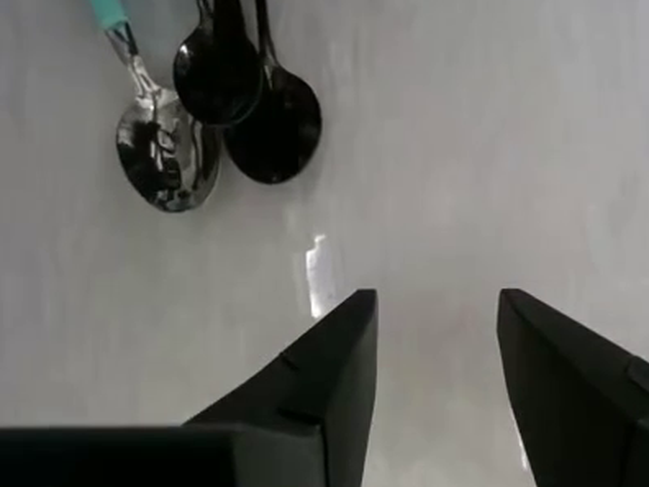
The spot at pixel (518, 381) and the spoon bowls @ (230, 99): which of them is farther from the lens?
the spoon bowls @ (230, 99)
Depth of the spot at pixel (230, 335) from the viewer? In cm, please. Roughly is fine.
21 cm
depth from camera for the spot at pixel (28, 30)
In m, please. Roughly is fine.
0.23 m
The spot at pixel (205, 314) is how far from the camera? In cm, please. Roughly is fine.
21 cm
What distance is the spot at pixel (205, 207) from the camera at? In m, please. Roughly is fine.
0.22 m
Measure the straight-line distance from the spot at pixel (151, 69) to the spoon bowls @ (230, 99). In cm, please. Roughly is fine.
4 cm
